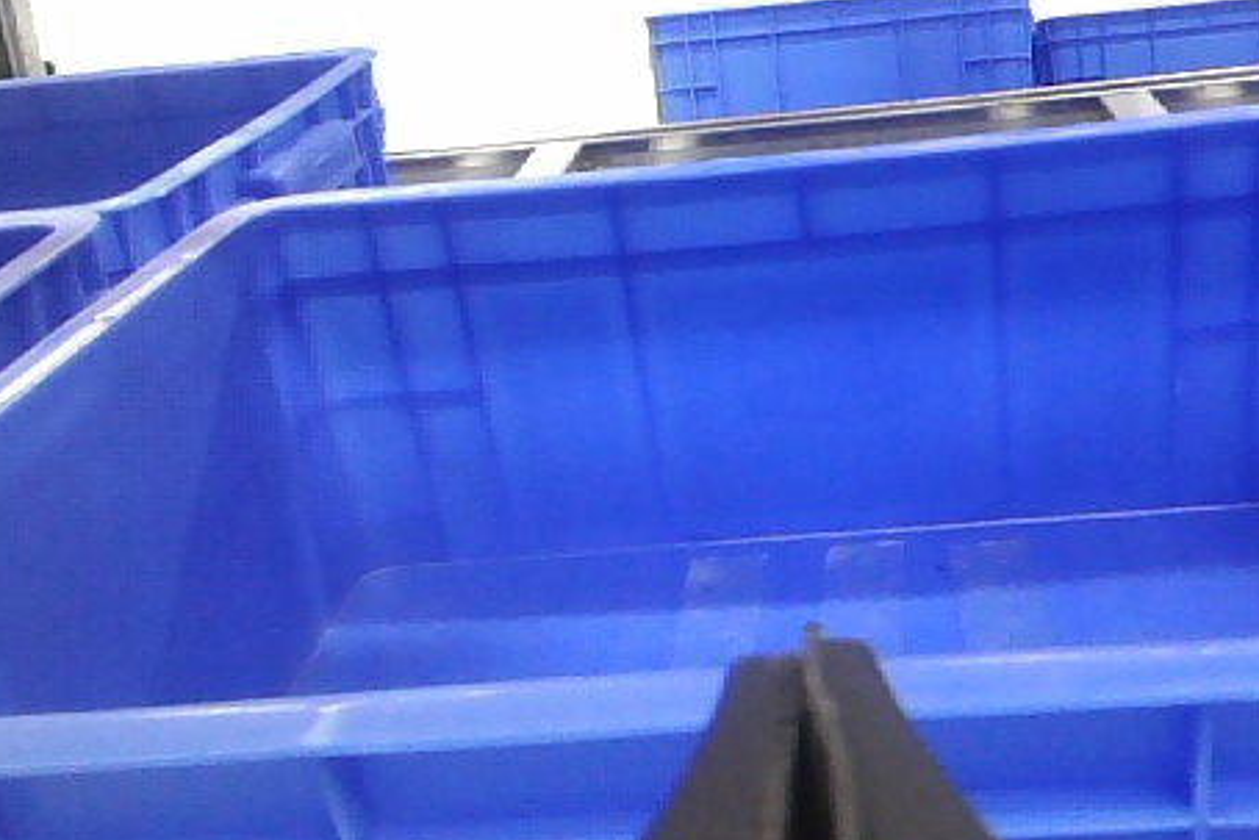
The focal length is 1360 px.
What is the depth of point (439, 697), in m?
0.225
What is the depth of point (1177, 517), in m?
0.542
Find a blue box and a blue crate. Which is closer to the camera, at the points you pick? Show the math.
Blue box: pixel (1213, 450), depth ~ 53.5 cm
Blue crate: pixel (960, 37), depth ~ 150.1 cm
Compare the depths: 53.5 < 150.1
Closer: blue box
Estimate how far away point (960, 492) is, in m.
0.545
